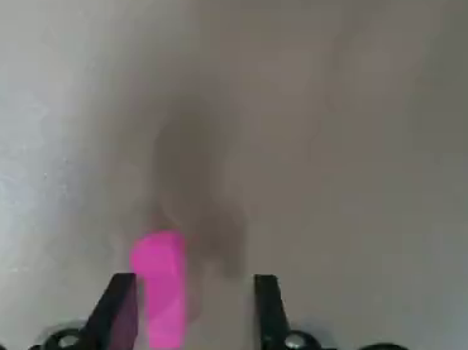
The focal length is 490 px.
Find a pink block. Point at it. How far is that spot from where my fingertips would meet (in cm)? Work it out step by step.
Where the fingertips would meet: at (196, 298), depth ~ 15.6 cm
Pink block: at (160, 253), depth ~ 15.8 cm
Forward = object depth - fingertip depth = 15.8 - 15.6 = 0.2 cm
Right of the fingertips ~ -1.2 cm
Down from the fingertips ~ -1.4 cm
Total distance = sqrt(forward**2 + right**2 + down**2) = sqrt(0.2**2 + (-1.2)**2 + (-1.4)**2) = 1.9 cm
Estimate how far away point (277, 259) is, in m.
0.168
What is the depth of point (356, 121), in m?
0.157
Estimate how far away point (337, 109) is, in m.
0.157
